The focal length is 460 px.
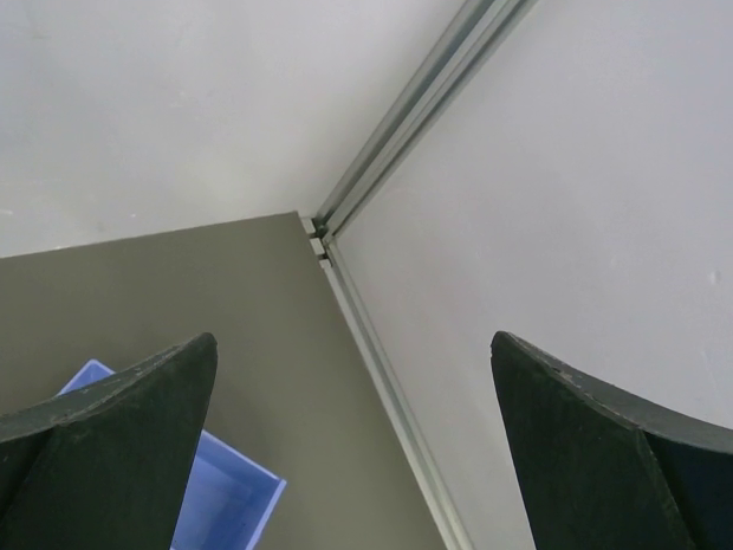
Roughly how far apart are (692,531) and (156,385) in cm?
10.2

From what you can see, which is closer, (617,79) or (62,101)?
(62,101)

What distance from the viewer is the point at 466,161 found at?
412 millimetres

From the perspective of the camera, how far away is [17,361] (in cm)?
36.1

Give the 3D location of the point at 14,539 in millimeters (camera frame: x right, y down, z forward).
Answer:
(-50, 38, 65)

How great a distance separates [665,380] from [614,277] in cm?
7.8

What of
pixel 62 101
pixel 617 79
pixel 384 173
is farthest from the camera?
pixel 384 173

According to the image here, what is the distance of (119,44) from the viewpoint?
26.2cm

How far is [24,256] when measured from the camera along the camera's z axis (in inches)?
15.54

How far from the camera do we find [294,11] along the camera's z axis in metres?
0.294

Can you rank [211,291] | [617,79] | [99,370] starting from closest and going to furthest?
[617,79], [99,370], [211,291]

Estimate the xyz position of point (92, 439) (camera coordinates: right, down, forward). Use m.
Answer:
(-0.048, 0.029, 0.080)

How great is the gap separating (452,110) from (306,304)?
9.62 inches

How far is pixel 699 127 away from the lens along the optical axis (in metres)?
0.274

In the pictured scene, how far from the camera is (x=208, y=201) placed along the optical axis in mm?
450

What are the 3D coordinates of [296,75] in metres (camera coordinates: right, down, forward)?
(-0.053, -0.150, 0.347)

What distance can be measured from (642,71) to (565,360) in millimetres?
216

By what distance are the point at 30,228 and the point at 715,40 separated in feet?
1.611

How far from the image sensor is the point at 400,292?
521 millimetres

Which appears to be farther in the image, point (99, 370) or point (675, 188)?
point (99, 370)

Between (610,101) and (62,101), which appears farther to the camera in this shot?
(610,101)

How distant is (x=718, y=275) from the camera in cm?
28.2

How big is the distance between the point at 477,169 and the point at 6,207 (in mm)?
372
